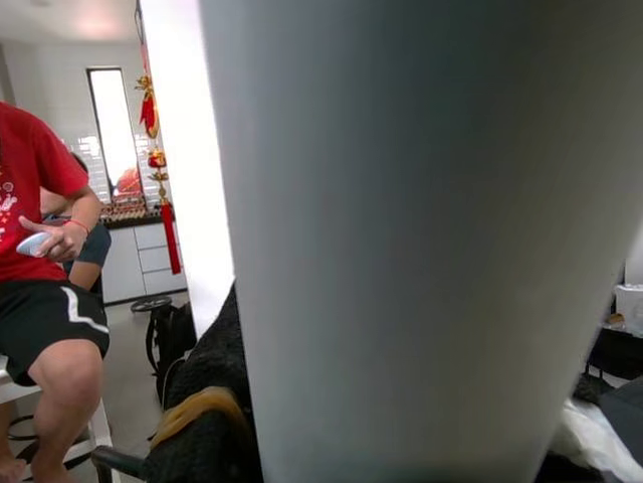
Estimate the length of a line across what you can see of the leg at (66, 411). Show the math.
True size ≈ 11.9 cm
Edges: (36, 411), (93, 411)
Size in the image = 93 - 36 = 57 px
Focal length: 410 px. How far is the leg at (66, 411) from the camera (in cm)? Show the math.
Depth = focal length * true size / size in the image = 410 * 11.9 / 57 = 85.6 cm
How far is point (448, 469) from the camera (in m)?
0.07
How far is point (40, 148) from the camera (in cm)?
96.8
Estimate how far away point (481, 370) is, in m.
0.07
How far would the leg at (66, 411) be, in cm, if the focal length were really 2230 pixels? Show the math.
Depth = focal length * true size / size in the image = 2230 * 11.9 / 57 = 465.6 cm
